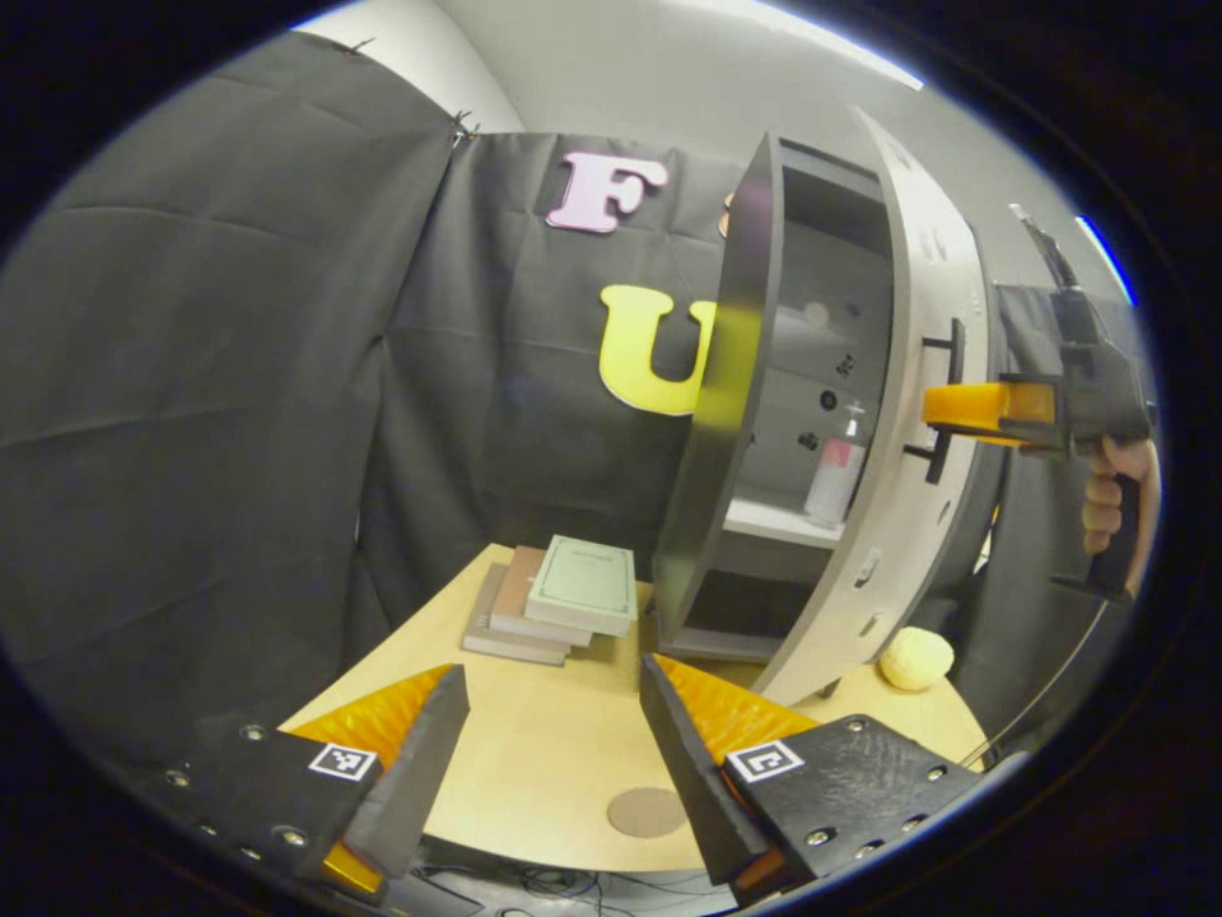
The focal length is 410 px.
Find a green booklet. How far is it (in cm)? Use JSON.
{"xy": [582, 596], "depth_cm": 61.8}
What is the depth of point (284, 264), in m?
0.572
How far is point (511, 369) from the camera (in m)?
0.912
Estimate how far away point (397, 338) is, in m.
0.911
